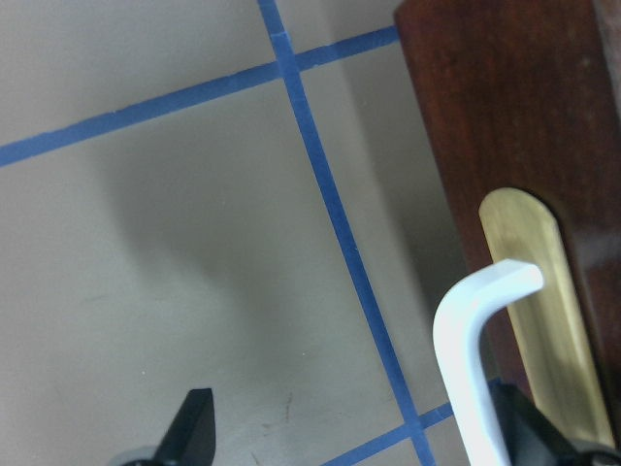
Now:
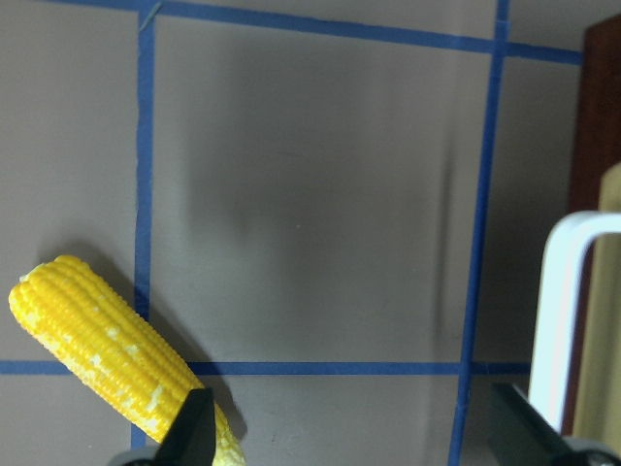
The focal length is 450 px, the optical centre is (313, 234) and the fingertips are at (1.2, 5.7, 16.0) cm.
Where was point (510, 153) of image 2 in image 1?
[356, 177]
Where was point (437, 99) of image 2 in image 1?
[241, 156]
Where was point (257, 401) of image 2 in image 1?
out of view
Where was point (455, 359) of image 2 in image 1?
[400, 422]
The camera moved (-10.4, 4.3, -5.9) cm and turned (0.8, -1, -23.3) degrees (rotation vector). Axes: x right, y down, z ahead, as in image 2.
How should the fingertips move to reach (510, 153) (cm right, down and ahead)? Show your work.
In image 1: (356, 177)
Lens distortion: small
With the camera's turn undone = (356, 177) rotated by (-0.8, 1, 23.3) degrees = (381, 206)
Disparity in x = 381 − 510 = -129 px
Pixels from centre = 381 − 313 = 68 px
Depth = (focal length × move right − pixels from centre × move ahead) / disparity = (450 × (-10.4) − 68 × (-5.9)) / (-129) = (-4680 − (-401.2)) / (-129) = -4278.8 / (-129) = 33.2 cm
Right of the camera = (x − centre x) × depth / focal length = (510 − 313) × 33.2 / 450 = 14.5 cm
Down from the camera = (y − centre y) × depth / focal length = (153 − 234) × 33.2 / 450 = -6.0 cm
Offset = (right, down, depth) − fingertips = (14.5, -6.0, 33.2) − (1.2, 5.7, 16.0) = (13.3, -11.7, 17.2) cm
Between the fingers? no
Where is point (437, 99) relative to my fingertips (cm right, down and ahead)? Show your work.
In image 1: (241, 156)
Lens distortion: small
With the camera's turn undone = (241, 156) rotated by (-0.8, 1, 23.3) degrees = (284, 142)
Disparity in x = 284 − 437 = -153 px
Pixels from centre = 284 − 313 = -29 px
Depth = (focal length × move right − pixels from centre × move ahead) / disparity = (450 × (-10.4) − (-29) × (-5.9)) / (-153) = (-4680 − 171.1) / (-153) = -4851.1 / (-153) = 31.7 cm
Right of the camera = (x − centre x) × depth / focal length = (437 − 313) × 31.7 / 450 = 8.7 cm
Down from the camera = (y − centre y) × depth / focal length = (99 − 234) × 31.7 / 450 = -9.5 cm
Offset = (right, down, depth) − fingertips = (8.7, -9.5, 31.7) − (1.2, 5.7, 16.0) = (7.5, -15.2, 15.7) cm
Between the fingers? no
